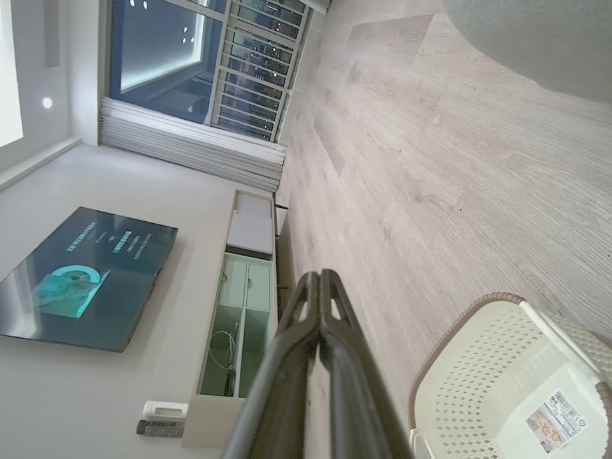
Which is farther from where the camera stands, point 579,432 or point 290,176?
point 290,176

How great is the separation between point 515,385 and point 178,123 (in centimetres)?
402.7

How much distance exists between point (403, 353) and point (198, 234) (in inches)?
91.09

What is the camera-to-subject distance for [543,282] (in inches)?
20.48

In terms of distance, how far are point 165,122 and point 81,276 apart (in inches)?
93.55

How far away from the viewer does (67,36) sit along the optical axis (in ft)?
10.68

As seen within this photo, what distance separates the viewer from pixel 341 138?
1878mm

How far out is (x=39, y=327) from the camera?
1580 millimetres

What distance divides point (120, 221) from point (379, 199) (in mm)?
2115

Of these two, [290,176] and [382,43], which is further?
[290,176]

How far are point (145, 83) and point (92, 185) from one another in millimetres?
1576

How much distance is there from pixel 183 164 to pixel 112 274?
83.33 inches

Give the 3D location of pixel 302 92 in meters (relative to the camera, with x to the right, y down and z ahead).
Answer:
(-0.038, -1.614, 3.752)

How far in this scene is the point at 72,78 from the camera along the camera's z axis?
3.42m

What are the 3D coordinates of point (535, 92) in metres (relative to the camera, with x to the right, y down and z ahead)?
(0.456, -0.272, 0.604)

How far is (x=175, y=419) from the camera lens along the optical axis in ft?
4.84

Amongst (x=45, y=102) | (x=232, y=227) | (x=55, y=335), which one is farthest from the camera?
(x=45, y=102)

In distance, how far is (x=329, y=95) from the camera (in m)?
2.39

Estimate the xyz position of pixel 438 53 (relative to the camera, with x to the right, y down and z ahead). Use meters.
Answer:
(0.428, -0.568, 1.003)

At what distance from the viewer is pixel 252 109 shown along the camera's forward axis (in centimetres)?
400.8

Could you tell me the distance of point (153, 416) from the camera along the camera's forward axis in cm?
145.4

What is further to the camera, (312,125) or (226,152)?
(226,152)

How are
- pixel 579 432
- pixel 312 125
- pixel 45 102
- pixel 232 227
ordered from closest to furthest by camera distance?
pixel 579 432
pixel 232 227
pixel 312 125
pixel 45 102
